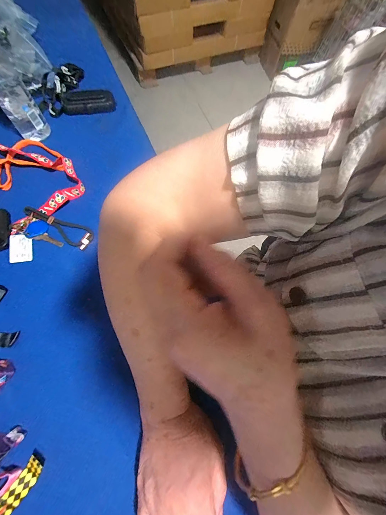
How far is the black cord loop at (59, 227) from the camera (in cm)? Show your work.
Edges: (24, 211), (92, 240)
Actual size ≈ 12.6 cm
Size in the image = sqrt((92 - 24)^2 + (240 - 211)^2) = 74 px
Focal length ≈ 230 px
Distance from the camera = focal length * actual size / size in the image = 230 * 12.6 / 74 = 39.2 cm
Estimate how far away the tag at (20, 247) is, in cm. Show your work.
Edges: (20, 234), (20, 262)
Actual size ≈ 4.7 cm
Size in the image = 262 - 234 = 28 px
Distance from the camera = focal length * actual size / size in the image = 230 * 4.7 / 28 = 38.6 cm
